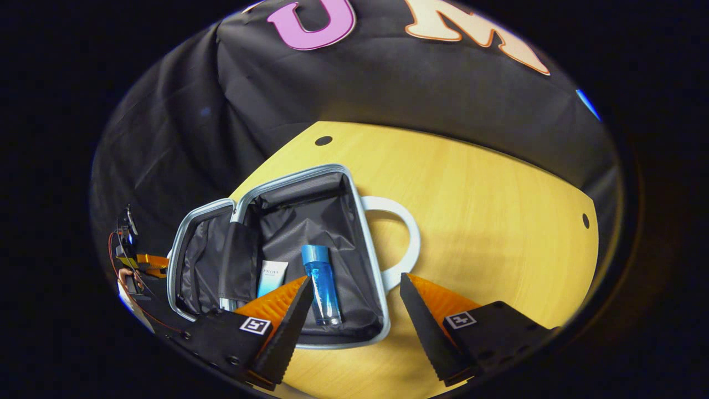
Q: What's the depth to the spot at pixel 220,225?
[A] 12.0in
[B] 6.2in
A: A
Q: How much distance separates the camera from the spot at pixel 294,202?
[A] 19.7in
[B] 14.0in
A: B
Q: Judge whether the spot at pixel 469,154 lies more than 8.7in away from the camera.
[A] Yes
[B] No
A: A
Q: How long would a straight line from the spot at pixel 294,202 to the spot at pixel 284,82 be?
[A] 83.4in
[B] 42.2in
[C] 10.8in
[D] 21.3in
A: D
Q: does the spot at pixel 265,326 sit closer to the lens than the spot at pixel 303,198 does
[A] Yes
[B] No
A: A
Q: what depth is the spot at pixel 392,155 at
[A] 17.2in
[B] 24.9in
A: A
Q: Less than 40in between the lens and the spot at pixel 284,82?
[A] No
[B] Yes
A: B
